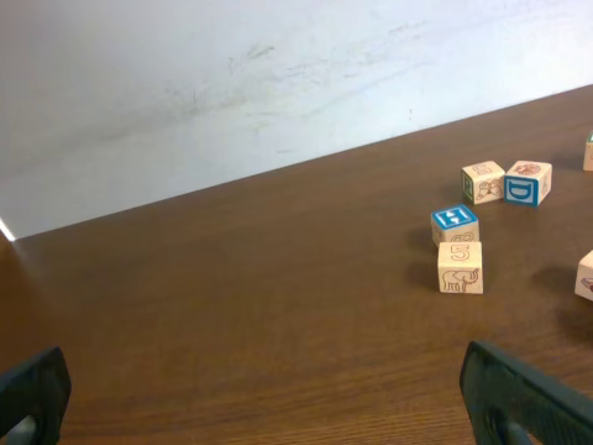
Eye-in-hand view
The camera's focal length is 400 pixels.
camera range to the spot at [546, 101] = 576 mm
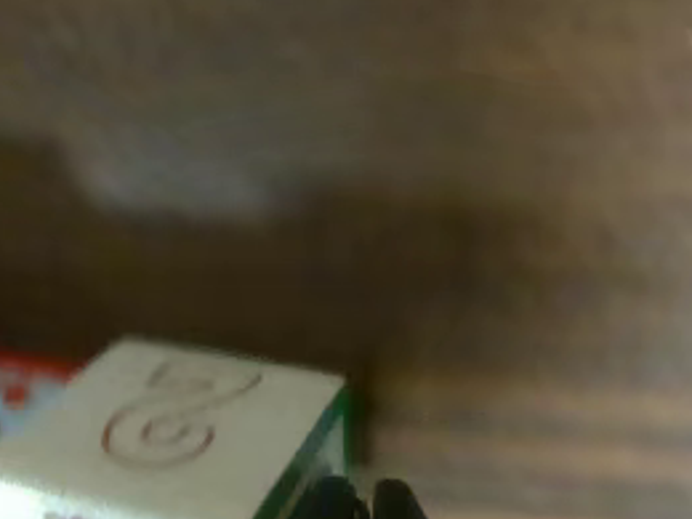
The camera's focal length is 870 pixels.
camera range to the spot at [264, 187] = 100 mm
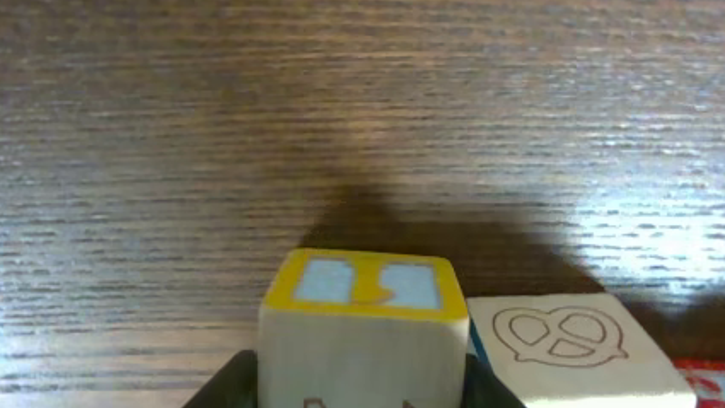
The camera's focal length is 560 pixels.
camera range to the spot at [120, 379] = 117 mm
